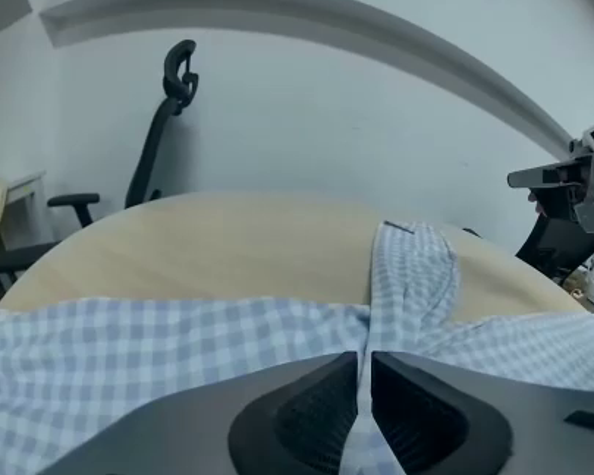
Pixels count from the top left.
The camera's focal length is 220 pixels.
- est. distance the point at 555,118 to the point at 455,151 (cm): 86
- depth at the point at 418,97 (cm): 86
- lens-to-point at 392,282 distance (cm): 28
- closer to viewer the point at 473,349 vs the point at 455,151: point at 473,349
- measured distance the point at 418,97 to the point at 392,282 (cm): 104
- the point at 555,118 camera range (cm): 70
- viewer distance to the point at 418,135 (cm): 93
